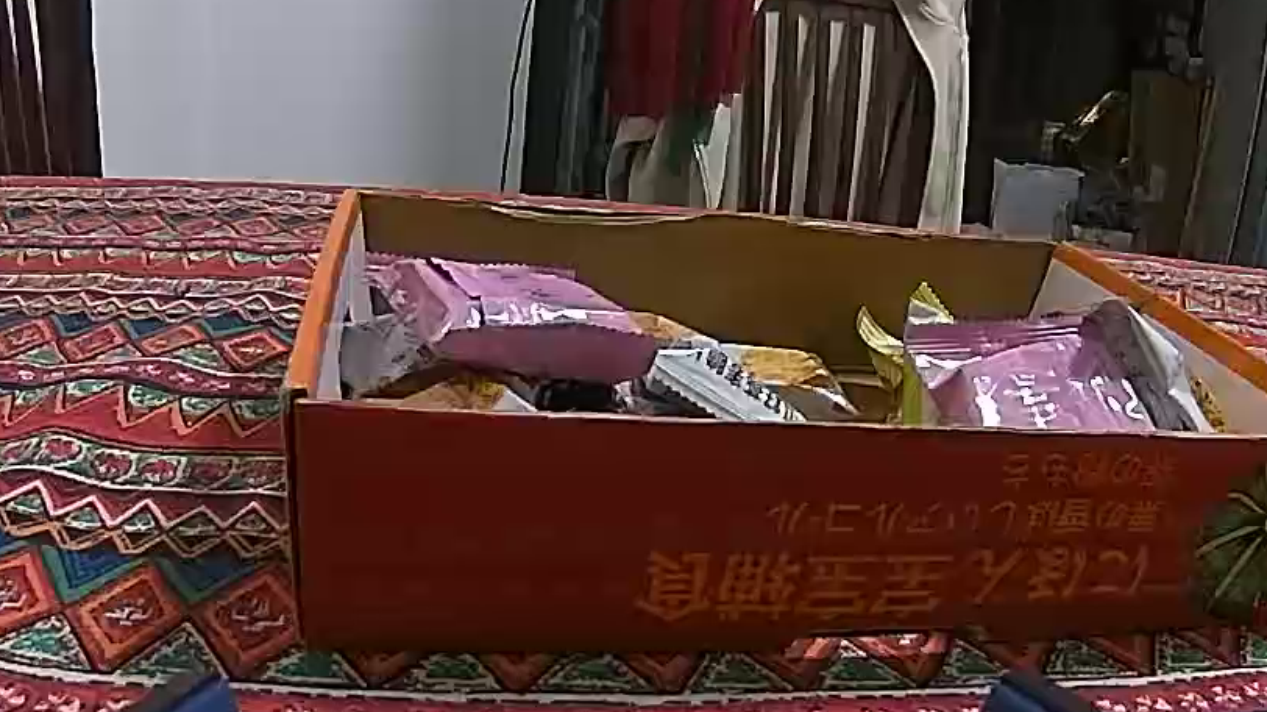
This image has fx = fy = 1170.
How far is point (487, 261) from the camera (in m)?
0.481
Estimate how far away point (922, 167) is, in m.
1.801
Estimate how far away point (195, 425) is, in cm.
40.4
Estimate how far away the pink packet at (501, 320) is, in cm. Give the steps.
True size ≈ 7.7 cm
Edges: (394, 310), (650, 334)
Size in the image = √((650 − 394)² + (334 − 310)²) = 257 px
Depth = focal length × true size / size in the image = 1170 × 7.7 / 257 = 35.1 cm
